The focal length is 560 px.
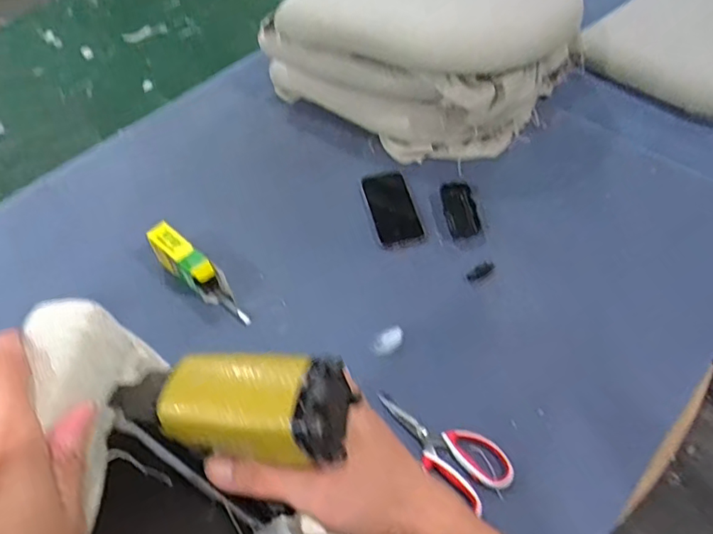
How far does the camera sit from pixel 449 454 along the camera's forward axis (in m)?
0.705

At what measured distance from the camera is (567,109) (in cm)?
116.7

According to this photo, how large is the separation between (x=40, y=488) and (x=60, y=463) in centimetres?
1.8

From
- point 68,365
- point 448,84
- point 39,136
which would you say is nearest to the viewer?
point 68,365

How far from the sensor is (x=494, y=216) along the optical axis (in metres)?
1.094

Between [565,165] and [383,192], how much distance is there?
1.244 ft

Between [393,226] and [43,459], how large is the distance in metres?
0.739

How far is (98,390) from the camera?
0.991 feet

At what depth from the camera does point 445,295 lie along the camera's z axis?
2.839 feet

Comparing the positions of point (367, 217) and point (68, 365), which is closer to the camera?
point (68, 365)

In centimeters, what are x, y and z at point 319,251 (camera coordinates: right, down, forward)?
(-6.1, -2.5, 91.6)

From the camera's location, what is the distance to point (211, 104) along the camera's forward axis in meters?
1.127

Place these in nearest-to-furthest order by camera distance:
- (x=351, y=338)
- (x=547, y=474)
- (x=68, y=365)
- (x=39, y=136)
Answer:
(x=68, y=365), (x=547, y=474), (x=351, y=338), (x=39, y=136)

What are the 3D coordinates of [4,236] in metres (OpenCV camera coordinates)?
(-0.578, -0.051, 0.915)

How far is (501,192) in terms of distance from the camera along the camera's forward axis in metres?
1.112

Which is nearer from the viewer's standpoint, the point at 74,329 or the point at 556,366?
the point at 74,329

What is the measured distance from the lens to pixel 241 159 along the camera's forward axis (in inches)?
39.58

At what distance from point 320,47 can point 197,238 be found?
408mm

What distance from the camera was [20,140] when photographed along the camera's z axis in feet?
7.522

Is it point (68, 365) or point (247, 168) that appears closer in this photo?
point (68, 365)

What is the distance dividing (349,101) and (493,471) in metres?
0.709

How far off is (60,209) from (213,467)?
0.818 meters

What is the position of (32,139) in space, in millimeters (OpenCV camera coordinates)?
(-1332, -524, 2288)
